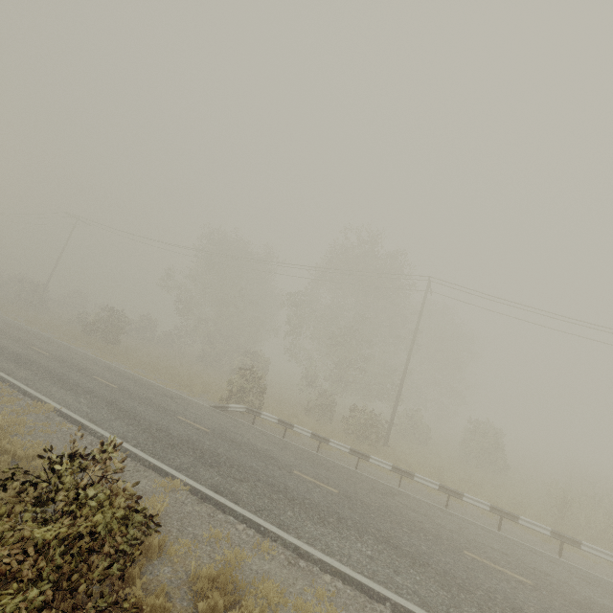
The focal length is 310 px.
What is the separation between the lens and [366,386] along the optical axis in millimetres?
28297

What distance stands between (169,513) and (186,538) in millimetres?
945

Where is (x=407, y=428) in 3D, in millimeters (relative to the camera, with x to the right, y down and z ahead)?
(8309, 10042, 25203)

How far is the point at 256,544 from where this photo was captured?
23.3ft

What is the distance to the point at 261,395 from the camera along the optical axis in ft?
61.4

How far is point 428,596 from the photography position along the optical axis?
700cm

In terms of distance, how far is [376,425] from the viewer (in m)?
18.9

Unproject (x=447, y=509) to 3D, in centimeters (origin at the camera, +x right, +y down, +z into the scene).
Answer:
(609, 874, 1322)

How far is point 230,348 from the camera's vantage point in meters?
35.0

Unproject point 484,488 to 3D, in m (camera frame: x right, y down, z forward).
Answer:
(10.28, 10.50, 17.73)

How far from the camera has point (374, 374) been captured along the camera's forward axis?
28500 millimetres

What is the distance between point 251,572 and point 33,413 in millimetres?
9352

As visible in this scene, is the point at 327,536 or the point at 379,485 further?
the point at 379,485

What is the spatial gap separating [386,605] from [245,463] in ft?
19.6

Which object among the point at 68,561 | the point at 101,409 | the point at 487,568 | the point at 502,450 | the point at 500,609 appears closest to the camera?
the point at 68,561

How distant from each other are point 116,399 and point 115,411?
1462 mm

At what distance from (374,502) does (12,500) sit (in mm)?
10397

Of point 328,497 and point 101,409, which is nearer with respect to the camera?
point 328,497

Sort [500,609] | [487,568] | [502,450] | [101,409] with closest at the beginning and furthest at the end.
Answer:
1. [500,609]
2. [487,568]
3. [101,409]
4. [502,450]

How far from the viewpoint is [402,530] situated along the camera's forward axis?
31.3 ft

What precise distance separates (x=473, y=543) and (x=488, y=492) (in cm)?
774

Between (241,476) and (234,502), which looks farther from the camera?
(241,476)
